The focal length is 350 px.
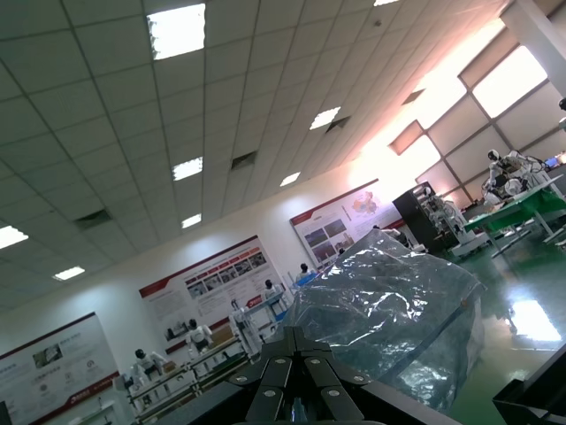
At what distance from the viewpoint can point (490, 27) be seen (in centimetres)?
566.7

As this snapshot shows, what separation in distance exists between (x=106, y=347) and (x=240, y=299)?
2.489 meters

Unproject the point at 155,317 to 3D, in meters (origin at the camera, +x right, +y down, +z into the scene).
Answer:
(-2.356, 1.995, 6.491)

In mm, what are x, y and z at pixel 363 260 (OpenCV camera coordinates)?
(55, 33, 230)

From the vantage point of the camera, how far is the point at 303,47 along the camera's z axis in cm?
386.3

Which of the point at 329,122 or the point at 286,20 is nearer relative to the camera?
the point at 286,20

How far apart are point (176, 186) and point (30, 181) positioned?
2028 millimetres

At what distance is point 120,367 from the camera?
5.991m

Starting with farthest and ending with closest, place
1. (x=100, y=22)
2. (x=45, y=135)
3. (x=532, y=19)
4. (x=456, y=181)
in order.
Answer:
(x=456, y=181) > (x=532, y=19) > (x=45, y=135) > (x=100, y=22)

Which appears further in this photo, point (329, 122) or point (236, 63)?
point (329, 122)

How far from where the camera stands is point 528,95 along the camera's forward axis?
5.780 metres

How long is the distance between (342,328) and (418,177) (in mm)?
8480

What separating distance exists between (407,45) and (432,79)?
6.111ft

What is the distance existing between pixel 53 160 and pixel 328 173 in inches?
229.68

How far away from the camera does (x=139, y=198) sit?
5177 millimetres

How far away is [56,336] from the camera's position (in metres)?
6.068

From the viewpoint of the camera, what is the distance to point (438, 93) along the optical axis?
22.965 ft

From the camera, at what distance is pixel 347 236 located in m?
7.573

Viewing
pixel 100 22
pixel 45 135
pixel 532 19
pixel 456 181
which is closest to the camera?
pixel 100 22

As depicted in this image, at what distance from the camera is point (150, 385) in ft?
16.892

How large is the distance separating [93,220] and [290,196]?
13.612 feet

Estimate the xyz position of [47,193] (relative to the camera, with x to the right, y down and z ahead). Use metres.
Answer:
(-2.712, -0.205, 3.994)

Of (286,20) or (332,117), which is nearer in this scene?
(286,20)
